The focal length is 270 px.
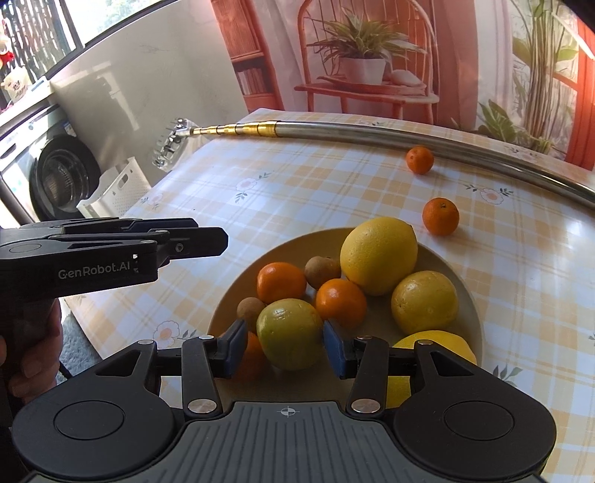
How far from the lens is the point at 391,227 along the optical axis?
0.607 feet

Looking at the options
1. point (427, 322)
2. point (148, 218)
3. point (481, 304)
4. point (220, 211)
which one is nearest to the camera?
point (427, 322)

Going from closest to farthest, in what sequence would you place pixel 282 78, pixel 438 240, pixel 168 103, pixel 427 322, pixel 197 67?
pixel 427 322, pixel 438 240, pixel 282 78, pixel 197 67, pixel 168 103

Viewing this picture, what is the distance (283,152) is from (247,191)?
105mm

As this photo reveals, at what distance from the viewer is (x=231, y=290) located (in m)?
0.220

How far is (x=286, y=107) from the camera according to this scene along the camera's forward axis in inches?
35.03

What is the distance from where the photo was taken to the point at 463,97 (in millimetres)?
522

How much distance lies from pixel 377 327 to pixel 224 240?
0.124 m

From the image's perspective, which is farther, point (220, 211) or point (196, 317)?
point (220, 211)

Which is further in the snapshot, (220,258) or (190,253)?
(220,258)

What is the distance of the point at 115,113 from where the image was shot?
1070 mm

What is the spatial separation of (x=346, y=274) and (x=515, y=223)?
8.33 inches

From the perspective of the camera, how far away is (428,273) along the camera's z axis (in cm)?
16.7

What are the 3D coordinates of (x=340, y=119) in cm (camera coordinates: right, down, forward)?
(10.4, -26.0, 46.4)

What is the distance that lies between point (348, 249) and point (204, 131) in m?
0.501

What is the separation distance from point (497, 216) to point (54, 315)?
1.286 feet

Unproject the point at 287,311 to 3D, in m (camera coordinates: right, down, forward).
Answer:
(0.002, 0.026, 0.138)

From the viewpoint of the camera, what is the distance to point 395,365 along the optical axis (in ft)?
0.277

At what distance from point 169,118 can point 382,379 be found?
143.9 cm

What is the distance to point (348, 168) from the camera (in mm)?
346

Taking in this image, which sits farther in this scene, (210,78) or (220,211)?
(210,78)

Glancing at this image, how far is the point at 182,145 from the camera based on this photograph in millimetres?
614

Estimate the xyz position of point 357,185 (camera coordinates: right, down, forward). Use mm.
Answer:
(87, -88, 317)
